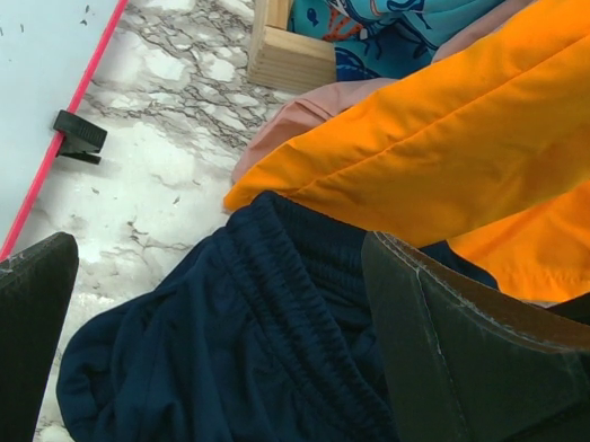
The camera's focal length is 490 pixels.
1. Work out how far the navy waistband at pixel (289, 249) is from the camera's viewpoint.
I'd say 28.1 cm.
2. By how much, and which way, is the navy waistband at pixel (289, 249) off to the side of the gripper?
That's 3.3 cm to the right.
